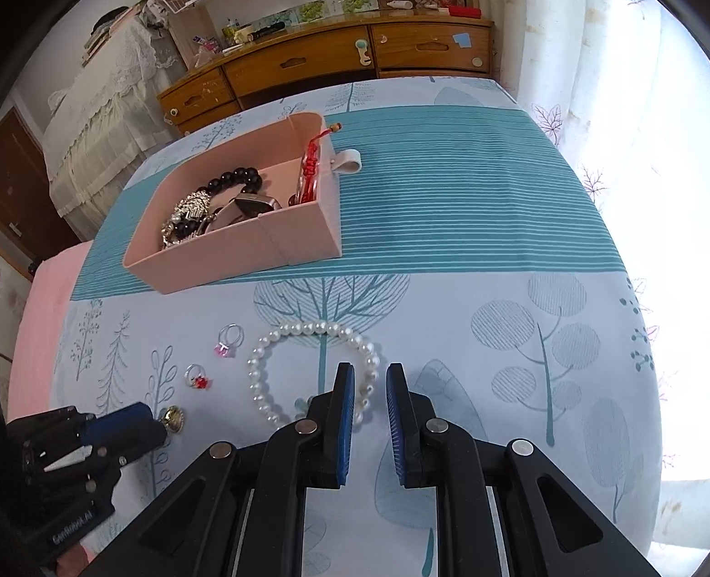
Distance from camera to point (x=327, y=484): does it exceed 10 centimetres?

No

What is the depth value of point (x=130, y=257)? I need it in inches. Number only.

7.7

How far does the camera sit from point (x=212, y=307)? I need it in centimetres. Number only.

20.1

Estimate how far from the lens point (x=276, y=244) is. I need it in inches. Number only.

7.2

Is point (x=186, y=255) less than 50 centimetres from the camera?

Yes

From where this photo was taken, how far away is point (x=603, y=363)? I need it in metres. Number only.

0.122

